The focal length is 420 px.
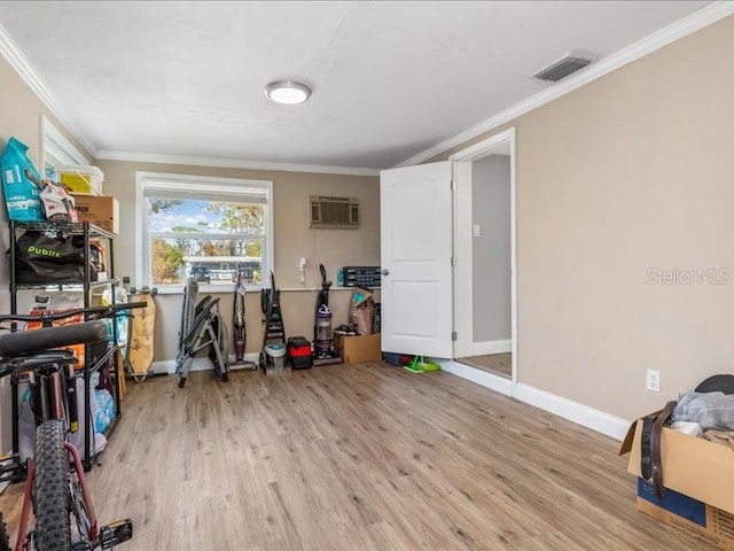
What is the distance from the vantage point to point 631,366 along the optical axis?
7.92 feet

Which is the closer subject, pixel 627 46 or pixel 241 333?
pixel 627 46

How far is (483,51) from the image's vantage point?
234 cm

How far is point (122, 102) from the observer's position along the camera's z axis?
2.96 metres

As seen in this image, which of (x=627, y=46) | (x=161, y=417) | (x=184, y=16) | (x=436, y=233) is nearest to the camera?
(x=184, y=16)

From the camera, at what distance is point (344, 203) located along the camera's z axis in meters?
5.01

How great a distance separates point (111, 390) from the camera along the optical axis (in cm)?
291

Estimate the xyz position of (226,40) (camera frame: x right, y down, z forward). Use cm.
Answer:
(-74, -123, 218)

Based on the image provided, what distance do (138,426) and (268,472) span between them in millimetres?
1219

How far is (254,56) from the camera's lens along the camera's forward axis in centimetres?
236

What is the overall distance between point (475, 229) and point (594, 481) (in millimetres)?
2696

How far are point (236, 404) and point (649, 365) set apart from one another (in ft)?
9.18

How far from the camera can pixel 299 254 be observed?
486 cm

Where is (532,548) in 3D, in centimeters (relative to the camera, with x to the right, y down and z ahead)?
(62, 101, 154)

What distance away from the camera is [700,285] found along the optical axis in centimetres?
208

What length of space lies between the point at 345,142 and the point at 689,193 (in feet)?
9.22

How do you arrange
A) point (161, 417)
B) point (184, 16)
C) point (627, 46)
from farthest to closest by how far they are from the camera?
point (161, 417)
point (627, 46)
point (184, 16)

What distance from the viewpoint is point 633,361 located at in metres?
2.40

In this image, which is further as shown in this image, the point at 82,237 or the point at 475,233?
the point at 475,233

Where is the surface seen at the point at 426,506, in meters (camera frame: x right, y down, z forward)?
(0.26, 1.01, 1.82)

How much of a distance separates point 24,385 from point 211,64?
204cm

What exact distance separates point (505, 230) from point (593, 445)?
2556 millimetres

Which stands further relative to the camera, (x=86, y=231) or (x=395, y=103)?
(x=395, y=103)
